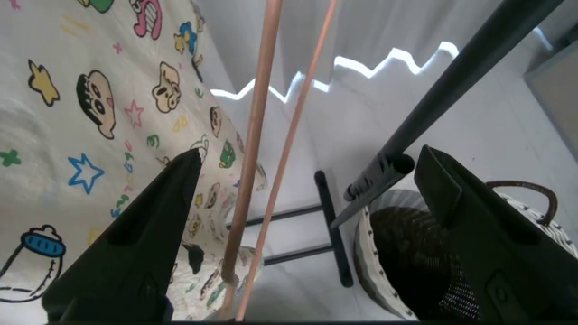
Does pixel (x=477, y=17) fall at a range of less than 81 centimetres from the camera?
[1] Yes
[2] No
=> [2] No
Where along the depth axis is pixel (x=304, y=23), counting from the camera?
[1] 86.8 centimetres
[2] 134.9 centimetres
[3] 209.8 centimetres
=> [1] 86.8 centimetres
Say how far pixel (x=498, y=87) is from pixel (x=558, y=117).
[1] 46.1 centimetres
[2] 90.4 centimetres
[3] 23.5 centimetres
[4] 177.5 centimetres
=> [3] 23.5 centimetres
Distance, pixel (x=553, y=151) to pixel (x=251, y=226)?
[1] 241.3 centimetres
[2] 55.9 centimetres
[3] 116.1 centimetres
=> [3] 116.1 centimetres
is pixel (x=498, y=87) closer than 200 centimetres to the camera
[1] No
[2] Yes
=> [2] Yes
Please tell me the depth of pixel (x=274, y=111) as seen from the camera.
[1] 69.8 centimetres
[2] 300.7 centimetres
[3] 184.8 centimetres
[4] 113.6 centimetres
=> [4] 113.6 centimetres
